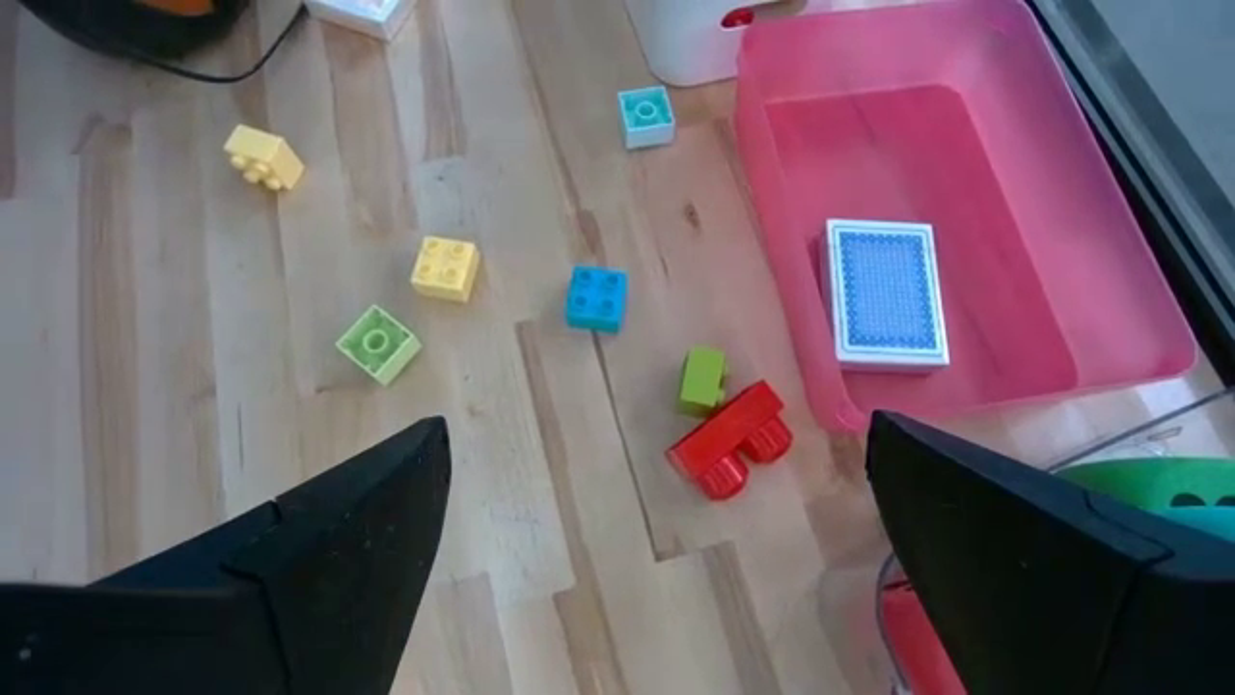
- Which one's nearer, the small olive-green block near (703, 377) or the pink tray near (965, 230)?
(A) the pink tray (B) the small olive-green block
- (B)
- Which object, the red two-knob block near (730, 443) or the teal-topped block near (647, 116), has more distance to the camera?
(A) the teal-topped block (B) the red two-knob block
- (A)
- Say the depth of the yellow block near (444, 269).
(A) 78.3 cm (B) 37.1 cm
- (B)
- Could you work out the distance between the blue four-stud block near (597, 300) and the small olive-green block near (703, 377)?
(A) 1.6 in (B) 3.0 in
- (B)
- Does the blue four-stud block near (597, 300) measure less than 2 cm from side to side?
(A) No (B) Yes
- (A)
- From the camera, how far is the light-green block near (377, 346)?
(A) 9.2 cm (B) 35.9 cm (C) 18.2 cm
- (B)
